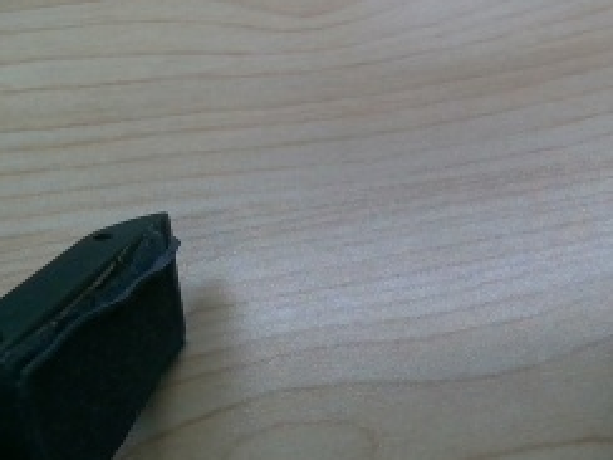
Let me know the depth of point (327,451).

108 millimetres

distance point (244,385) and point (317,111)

68 millimetres

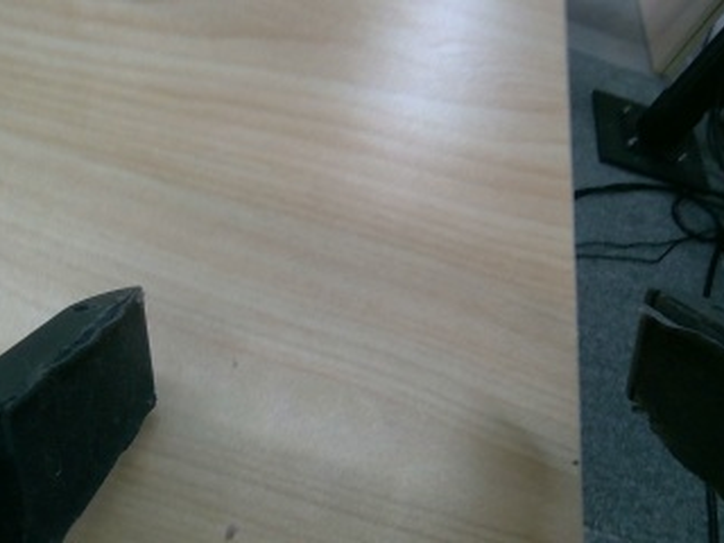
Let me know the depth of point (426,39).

190 millimetres

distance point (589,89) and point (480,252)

1621 millimetres

